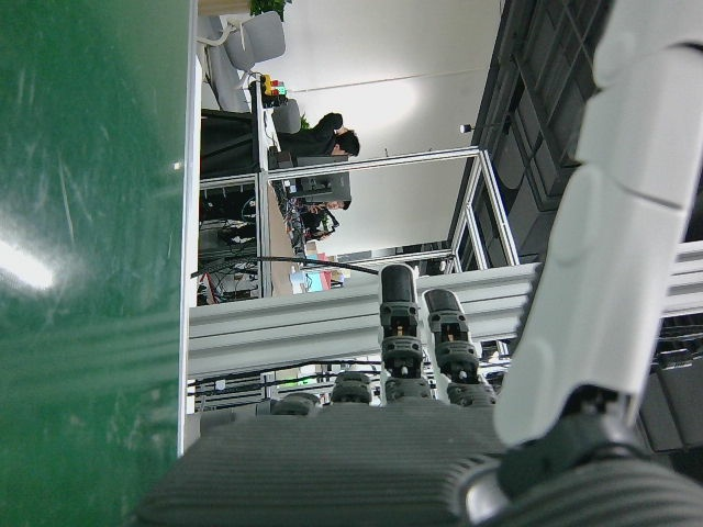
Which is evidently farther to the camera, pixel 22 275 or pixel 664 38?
pixel 22 275

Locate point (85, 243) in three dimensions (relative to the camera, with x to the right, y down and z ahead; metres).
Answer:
(-0.106, -0.010, 0.202)

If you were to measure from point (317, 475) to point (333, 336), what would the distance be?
37.3 cm

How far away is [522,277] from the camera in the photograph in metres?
0.471

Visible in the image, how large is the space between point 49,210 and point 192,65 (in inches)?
11.92

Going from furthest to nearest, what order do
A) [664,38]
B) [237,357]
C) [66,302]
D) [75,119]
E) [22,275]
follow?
[237,357], [75,119], [66,302], [22,275], [664,38]

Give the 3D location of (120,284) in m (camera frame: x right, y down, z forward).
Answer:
(-0.106, 0.008, 0.231)

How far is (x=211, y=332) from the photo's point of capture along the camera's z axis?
0.455 metres

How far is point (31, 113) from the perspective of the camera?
0.172 meters

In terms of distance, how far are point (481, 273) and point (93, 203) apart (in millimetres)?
347

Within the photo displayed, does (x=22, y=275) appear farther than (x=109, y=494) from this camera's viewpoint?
No

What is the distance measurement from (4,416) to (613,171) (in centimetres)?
16.2

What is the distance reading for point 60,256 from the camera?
0.598 feet

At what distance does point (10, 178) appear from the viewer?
0.157m

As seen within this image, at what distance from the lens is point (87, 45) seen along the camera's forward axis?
0.740 feet

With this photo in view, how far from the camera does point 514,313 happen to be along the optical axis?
0.461 metres

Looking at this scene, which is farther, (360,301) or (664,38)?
(360,301)

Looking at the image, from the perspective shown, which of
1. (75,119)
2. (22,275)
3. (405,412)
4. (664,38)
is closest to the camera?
(664,38)

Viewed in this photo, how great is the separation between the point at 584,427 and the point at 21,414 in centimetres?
15.5

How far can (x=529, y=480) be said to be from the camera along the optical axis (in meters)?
0.069

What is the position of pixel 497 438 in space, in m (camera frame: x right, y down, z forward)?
(0.025, 0.029, 0.087)

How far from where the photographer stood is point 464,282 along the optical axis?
1.531 feet

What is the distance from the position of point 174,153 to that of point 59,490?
0.230 meters
